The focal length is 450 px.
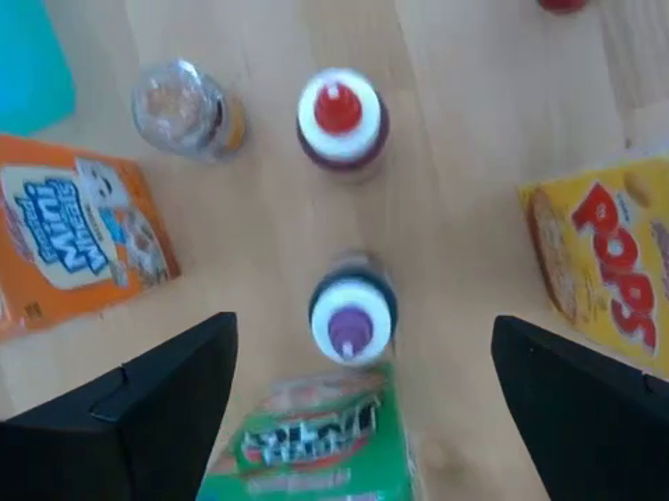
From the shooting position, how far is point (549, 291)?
9.21 inches

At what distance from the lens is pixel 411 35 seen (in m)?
0.234

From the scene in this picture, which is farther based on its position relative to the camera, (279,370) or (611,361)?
(279,370)

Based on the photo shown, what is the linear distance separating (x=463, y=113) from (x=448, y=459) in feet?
0.623

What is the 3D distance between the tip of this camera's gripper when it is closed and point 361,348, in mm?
37

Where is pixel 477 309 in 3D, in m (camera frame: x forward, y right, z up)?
(0.244, 0.077, -0.032)

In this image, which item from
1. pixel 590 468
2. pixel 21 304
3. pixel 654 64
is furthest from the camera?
pixel 654 64

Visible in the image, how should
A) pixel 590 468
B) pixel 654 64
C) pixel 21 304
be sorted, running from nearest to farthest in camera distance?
1. pixel 590 468
2. pixel 21 304
3. pixel 654 64

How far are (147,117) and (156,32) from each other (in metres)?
0.083

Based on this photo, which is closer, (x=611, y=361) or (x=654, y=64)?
(x=611, y=361)

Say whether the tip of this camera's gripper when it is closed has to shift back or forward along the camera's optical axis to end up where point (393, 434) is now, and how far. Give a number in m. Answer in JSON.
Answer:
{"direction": "forward", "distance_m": 0.062}

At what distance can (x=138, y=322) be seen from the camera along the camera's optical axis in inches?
10.28

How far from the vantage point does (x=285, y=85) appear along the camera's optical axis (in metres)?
0.242

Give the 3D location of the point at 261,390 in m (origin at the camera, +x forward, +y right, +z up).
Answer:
(0.259, -0.043, -0.081)

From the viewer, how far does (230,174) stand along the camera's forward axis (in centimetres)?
24.9

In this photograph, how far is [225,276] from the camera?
0.835 ft

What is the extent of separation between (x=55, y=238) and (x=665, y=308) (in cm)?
21.0

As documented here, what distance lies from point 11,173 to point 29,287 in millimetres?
45

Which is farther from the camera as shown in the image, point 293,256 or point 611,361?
point 293,256

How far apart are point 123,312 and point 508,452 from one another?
23.4cm

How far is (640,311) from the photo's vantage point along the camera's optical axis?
153 mm

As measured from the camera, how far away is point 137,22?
0.246 meters

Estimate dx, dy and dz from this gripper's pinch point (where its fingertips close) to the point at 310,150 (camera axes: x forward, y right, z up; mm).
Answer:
(56, -16, 57)

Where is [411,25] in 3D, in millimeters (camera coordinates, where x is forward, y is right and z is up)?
(234, 40, 116)

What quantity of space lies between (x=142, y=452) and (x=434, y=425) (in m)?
0.218

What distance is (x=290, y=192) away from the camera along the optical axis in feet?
0.811

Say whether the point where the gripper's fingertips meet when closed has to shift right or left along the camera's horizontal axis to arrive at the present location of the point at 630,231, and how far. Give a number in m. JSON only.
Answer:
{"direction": "right", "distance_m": 0.088}
